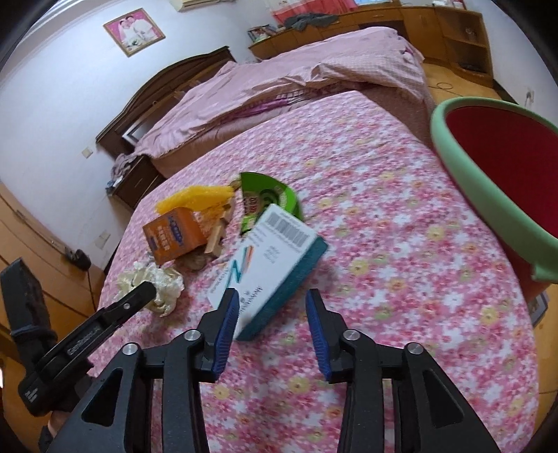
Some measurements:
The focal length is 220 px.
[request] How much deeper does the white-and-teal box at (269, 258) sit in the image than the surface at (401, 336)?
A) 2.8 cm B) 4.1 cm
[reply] B) 4.1 cm
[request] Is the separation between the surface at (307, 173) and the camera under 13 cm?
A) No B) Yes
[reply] A) No
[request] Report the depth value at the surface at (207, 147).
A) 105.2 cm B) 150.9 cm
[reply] A) 105.2 cm
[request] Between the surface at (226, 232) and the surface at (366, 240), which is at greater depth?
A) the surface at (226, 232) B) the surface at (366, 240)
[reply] A) the surface at (226, 232)
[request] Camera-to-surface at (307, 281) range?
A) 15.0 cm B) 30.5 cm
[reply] A) 15.0 cm
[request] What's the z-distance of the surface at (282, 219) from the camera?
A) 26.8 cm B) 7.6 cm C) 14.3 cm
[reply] C) 14.3 cm
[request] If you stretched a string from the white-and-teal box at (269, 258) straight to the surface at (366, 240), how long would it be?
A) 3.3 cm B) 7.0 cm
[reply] B) 7.0 cm
